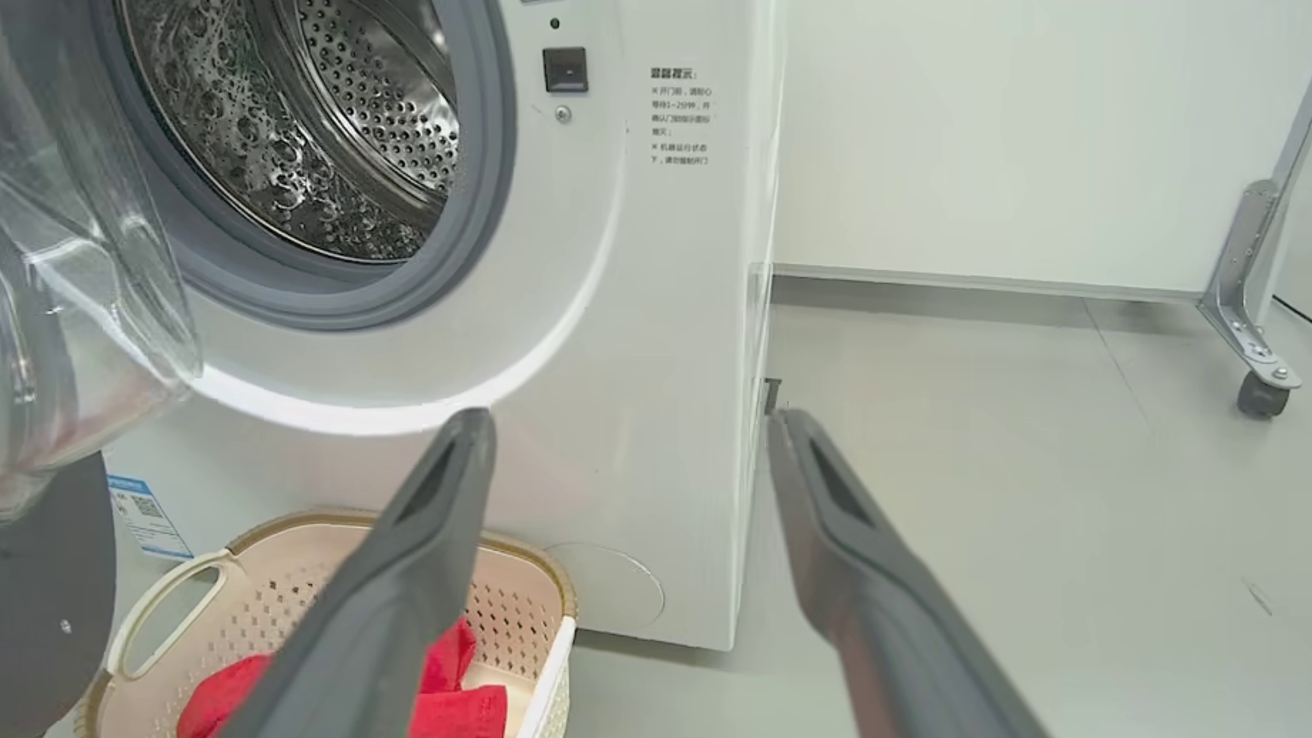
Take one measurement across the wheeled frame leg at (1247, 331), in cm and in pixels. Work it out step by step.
Actual span ≈ 23.7 cm
Edge pixels: (1236, 214), (1256, 418)
Apparent span = √((1256 − 1236)² + (418 − 214)²) = 205 px
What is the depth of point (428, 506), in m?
0.086
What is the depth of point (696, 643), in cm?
52.7
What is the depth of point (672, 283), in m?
0.359
